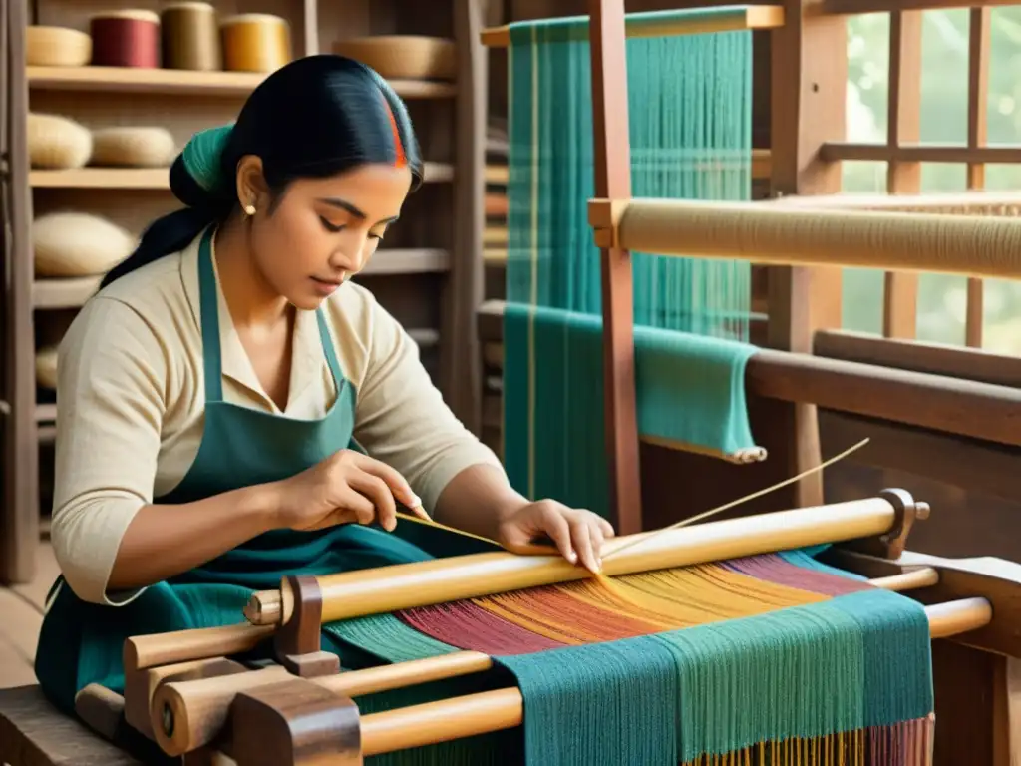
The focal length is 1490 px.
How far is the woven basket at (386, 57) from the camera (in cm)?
412.9
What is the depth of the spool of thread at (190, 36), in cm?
390.2
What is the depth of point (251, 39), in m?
3.951
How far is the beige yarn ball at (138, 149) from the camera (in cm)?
382.4
